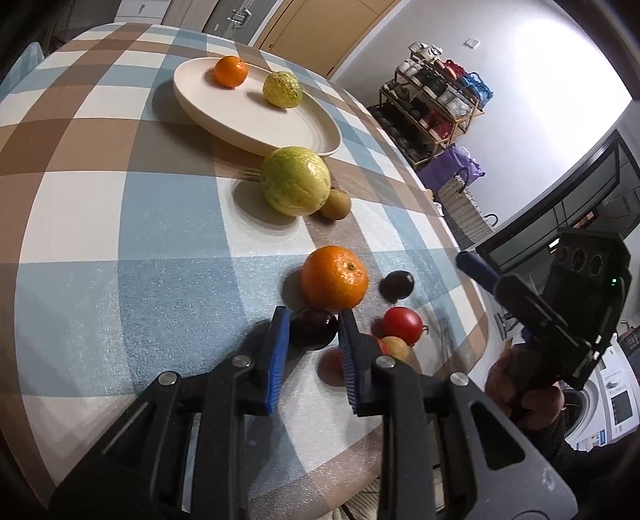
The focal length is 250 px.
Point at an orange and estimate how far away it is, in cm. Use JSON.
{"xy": [334, 275], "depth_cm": 13.4}
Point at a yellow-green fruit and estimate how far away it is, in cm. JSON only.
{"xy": [294, 176], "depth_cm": 14.9}
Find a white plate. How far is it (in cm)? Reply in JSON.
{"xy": [239, 114], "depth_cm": 21.8}
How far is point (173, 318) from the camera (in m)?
0.102
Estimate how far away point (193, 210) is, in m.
0.139
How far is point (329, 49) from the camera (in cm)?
194.8
